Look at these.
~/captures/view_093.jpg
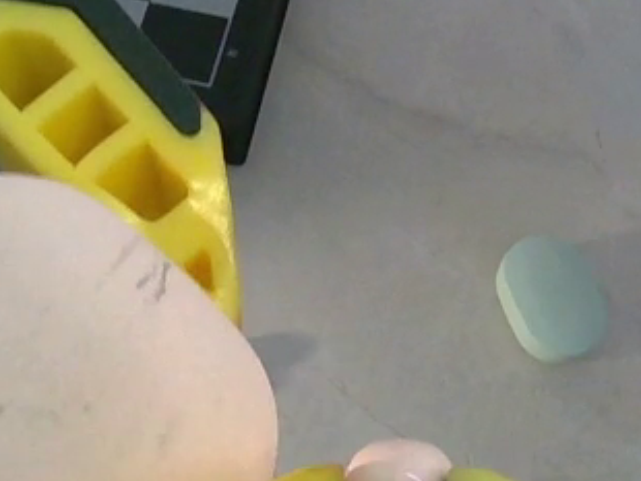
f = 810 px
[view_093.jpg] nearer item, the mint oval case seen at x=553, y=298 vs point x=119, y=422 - Point x=119, y=422.
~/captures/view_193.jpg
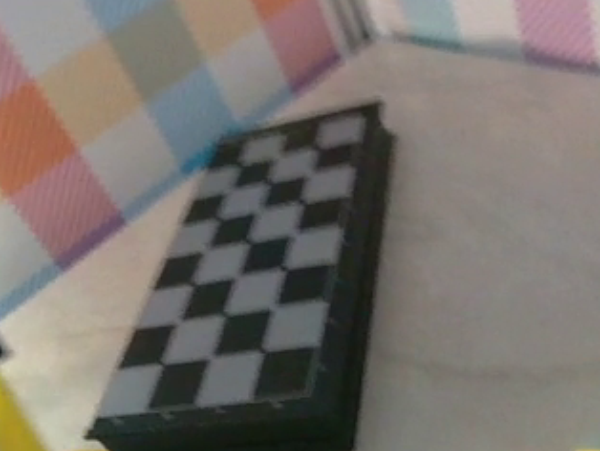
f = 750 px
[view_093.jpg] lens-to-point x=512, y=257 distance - 37 centimetres.
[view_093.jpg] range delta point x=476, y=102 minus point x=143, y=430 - 33 centimetres.
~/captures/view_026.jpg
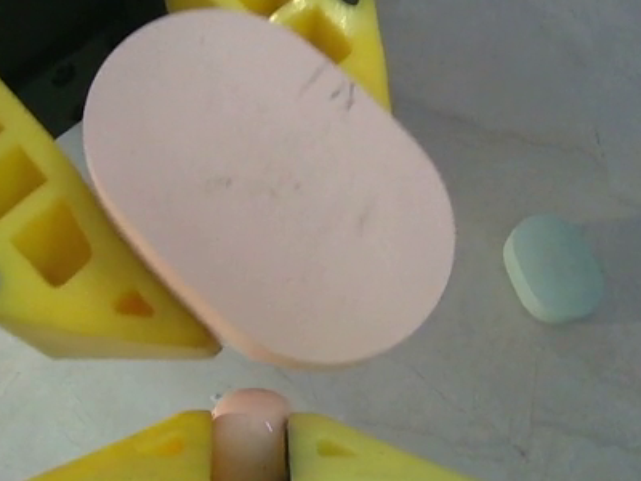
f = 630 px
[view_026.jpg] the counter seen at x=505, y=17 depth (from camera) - 45 centimetres.
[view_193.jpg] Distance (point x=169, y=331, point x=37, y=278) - 31 centimetres.
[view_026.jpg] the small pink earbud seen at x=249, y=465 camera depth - 9 centimetres.
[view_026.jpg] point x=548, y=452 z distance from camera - 34 centimetres.
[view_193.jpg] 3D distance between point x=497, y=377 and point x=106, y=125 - 52 centimetres.
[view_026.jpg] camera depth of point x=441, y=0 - 45 centimetres.
